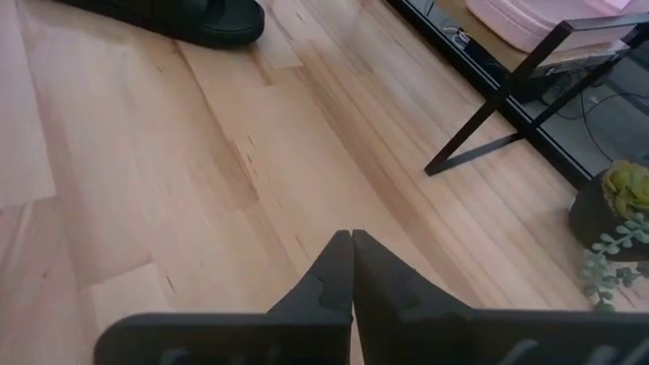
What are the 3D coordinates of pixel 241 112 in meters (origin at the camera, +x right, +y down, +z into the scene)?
(-0.083, -0.075, 0.340)

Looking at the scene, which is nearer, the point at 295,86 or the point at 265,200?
the point at 265,200

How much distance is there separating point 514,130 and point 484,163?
110 mm

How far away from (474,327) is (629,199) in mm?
406

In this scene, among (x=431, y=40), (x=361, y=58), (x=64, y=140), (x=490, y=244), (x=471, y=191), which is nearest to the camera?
(x=64, y=140)

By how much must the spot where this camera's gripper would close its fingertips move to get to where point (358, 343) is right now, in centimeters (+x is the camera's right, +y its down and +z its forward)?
(1.7, 9.9, 13.3)

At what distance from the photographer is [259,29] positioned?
1.281 ft

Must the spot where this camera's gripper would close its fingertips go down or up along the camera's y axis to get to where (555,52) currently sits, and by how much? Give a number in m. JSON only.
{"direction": "up", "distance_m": 0.110}

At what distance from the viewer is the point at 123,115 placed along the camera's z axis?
0.978 ft

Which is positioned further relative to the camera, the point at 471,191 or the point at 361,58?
the point at 361,58

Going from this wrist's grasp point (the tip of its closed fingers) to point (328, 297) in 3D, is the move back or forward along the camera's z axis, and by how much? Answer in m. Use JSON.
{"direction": "back", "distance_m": 0.047}

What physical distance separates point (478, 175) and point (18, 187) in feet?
1.413

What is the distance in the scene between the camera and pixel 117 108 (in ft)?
0.985

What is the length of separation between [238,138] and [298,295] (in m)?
0.275

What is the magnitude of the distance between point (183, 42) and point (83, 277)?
0.278 meters

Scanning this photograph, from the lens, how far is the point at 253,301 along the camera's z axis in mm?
238

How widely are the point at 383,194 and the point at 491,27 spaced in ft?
0.553

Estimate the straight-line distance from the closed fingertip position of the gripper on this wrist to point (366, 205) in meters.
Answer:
0.208

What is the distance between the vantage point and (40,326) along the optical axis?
0.196 metres

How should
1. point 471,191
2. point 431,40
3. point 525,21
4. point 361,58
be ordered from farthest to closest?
1. point 431,40
2. point 361,58
3. point 471,191
4. point 525,21

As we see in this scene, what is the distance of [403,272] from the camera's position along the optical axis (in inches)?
2.94

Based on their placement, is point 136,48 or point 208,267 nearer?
point 208,267

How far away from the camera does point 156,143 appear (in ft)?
0.953

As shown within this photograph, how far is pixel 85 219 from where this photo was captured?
0.780ft

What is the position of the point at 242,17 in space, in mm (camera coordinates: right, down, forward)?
(-93, -197, 386)

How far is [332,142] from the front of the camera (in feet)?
1.149

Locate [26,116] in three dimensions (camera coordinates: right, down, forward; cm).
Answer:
(-24.6, -5.7, 27.1)
